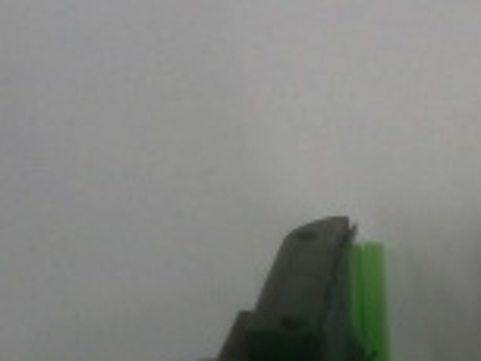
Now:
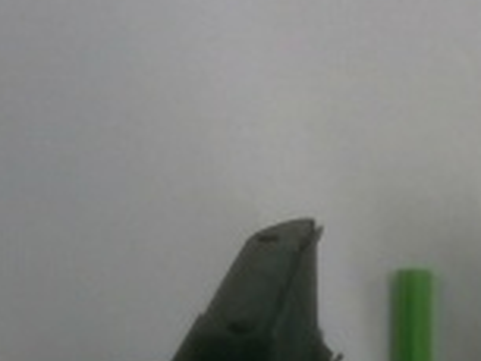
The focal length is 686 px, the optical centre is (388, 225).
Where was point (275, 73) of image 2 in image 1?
[163, 39]
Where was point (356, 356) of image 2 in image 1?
hidden
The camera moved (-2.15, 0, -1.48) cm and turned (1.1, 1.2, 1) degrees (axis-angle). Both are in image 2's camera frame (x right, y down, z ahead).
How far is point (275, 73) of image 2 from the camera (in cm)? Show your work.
Same point in image 1: (163, 39)
Lens distortion: small
With the camera's turn undone = (163, 39) rotated by (-1.1, -1.2, -1) degrees = (145, 56)
Parallax in x = 145 - 275 = -130 px
Pixels from centre = 145 - 388 = -243 px
Depth = (focal length * move right - pixels from centre * move ahead) / parallax = (686 * (-2.15) - (-243) * (-1.48)) / (-130) = (-1474.9 - 359.64) / (-130) = -1834.54 / (-130) = 14.1 cm
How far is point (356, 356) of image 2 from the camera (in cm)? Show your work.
Same point in image 1: hidden, so can't triangulate
Depth ≈ 13.5 cm
